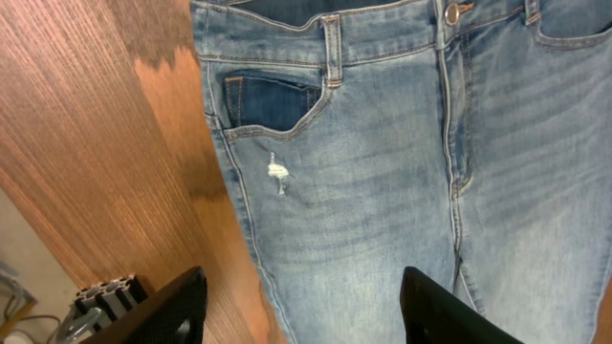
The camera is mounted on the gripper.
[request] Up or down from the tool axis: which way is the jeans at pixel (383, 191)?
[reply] Down.
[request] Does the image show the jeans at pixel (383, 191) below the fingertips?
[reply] No.
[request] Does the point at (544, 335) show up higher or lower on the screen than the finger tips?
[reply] Lower.
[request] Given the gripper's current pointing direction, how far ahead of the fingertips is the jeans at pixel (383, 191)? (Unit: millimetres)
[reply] 202 millimetres.
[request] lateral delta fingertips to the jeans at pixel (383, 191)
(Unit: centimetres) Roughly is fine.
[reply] 8 centimetres to the right.
